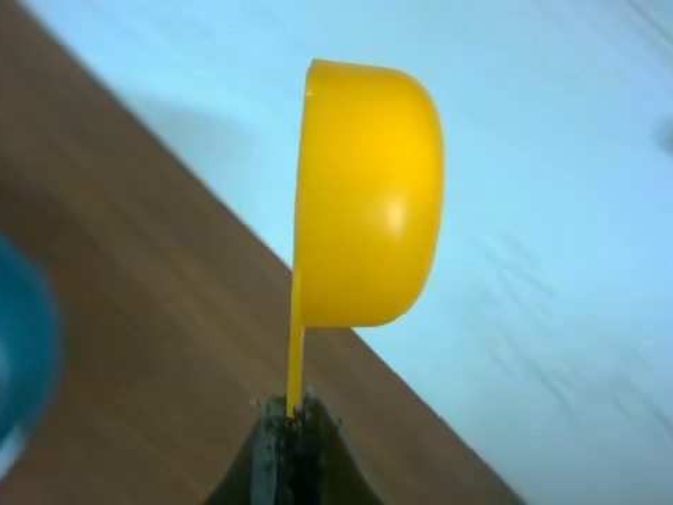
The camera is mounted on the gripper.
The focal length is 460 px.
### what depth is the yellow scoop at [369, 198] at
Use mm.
96 mm or so.

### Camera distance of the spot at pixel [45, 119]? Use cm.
I'd estimate 43.6 cm.

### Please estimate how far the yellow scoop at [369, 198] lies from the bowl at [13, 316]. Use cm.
approx 26.4 cm

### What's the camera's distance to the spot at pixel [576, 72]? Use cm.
The spot at pixel [576, 72] sits about 31.4 cm away.

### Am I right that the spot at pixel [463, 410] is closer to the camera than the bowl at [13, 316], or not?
no

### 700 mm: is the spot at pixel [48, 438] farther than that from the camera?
no

